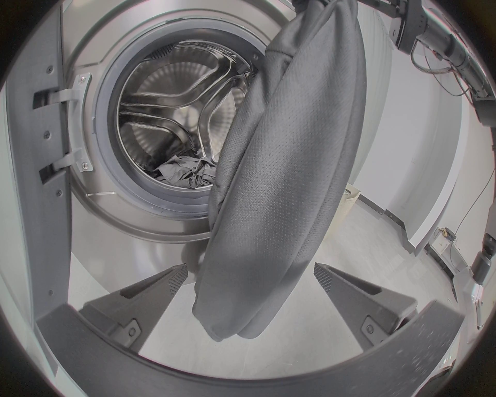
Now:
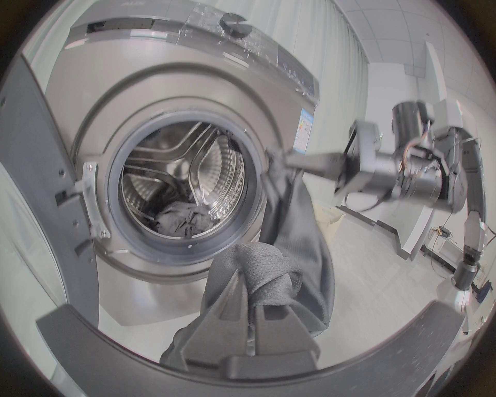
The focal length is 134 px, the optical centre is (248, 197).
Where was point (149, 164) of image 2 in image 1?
[154, 110]
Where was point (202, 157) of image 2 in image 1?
[214, 106]
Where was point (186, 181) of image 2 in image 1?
[194, 133]
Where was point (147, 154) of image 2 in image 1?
[153, 99]
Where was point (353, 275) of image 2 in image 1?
[361, 258]
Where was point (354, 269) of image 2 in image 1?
[363, 252]
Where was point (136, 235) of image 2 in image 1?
[127, 172]
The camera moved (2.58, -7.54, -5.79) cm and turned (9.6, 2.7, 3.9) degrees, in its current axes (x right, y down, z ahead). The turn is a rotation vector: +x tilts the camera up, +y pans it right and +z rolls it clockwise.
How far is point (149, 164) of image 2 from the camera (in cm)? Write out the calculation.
Same point in image 1: (154, 110)
Lens distortion: too large to triangulate
Estimated depth: about 39.9 cm
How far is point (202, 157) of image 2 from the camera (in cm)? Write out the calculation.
Same point in image 1: (214, 106)
Lens distortion: too large to triangulate
Estimated depth: about 50.0 cm
